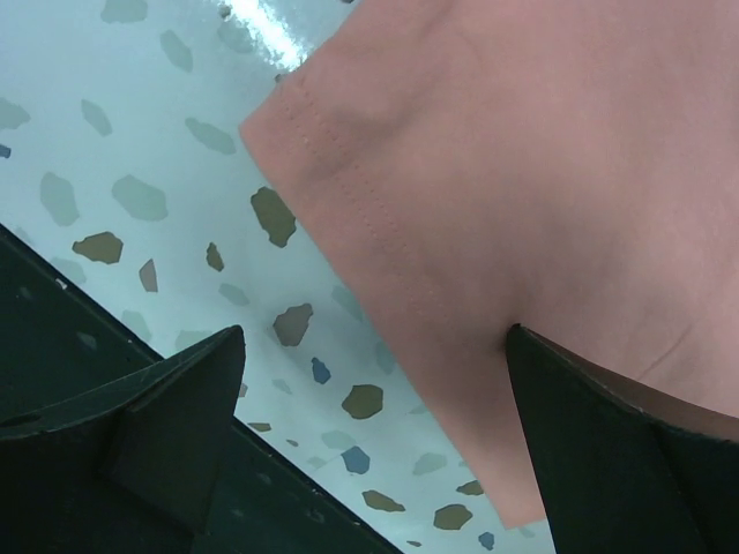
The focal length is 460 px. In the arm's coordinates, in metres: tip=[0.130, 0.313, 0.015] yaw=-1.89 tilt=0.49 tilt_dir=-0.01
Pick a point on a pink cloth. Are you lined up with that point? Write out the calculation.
Pink cloth: pixel (497, 164)
Where the gripper would land: (378, 326)
Gap right in the image ≈ 0.035 m
Gap up in the image ≈ 0.056 m
Image right, in the arm's axes = (cos(yaw), sin(yaw)) = (cos(-1.89), sin(-1.89)) = (-0.314, -0.949)
Image up, in the arm's axes = (-sin(yaw), cos(yaw)) = (0.949, -0.314)
Move = gap right × image right + gap up × image up = 0.035 × (-0.314, -0.949) + 0.056 × (0.949, -0.314) = (0.042, -0.051) m
New position = tip + move = (0.130, 0.313) + (0.042, -0.051) = (0.172, 0.262) m
Length of the move = √(0.042² + (-0.051)²) = 0.066 m
Lined up (within 0.02 m)? 0.066 ≥ 0.02, so no
